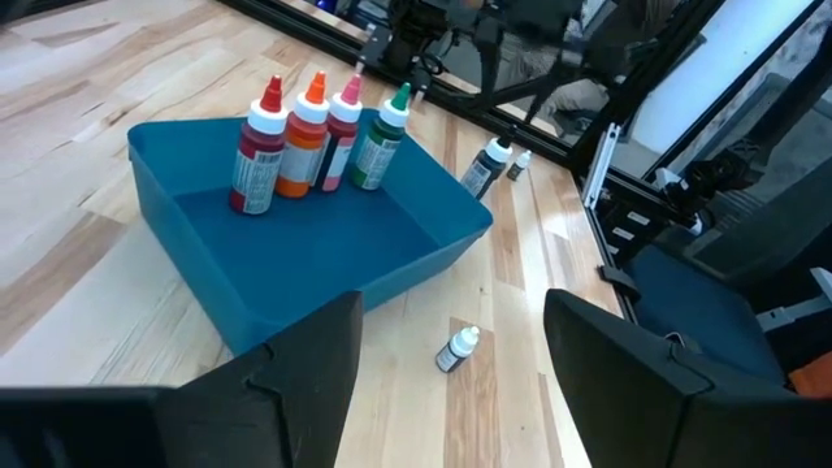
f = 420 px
Which way would a fan aimed from the green-topped bottle near 385,131 at the red-capped bottle near 258,151 push the air, right or left as seen by the camera? -> Left
If you trim the photo inward from its left edge, which gets cut off first, the green-topped bottle near 385,131 or the red-capped bottle near 258,151? -> The red-capped bottle
